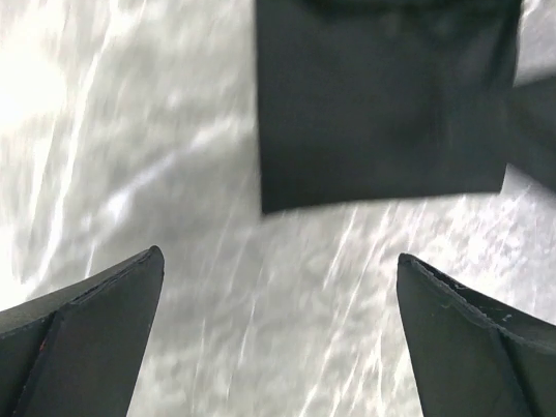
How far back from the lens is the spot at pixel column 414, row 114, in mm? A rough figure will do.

About 291 mm

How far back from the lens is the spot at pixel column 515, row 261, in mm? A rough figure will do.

About 386 mm

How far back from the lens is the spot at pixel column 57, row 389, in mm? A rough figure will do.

About 86 mm

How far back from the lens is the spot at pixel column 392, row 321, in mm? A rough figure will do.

About 326 mm

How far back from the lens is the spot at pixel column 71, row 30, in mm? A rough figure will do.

About 201 mm

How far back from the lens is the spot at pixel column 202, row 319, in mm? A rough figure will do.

About 254 mm

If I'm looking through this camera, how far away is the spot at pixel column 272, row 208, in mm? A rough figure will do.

About 262 mm

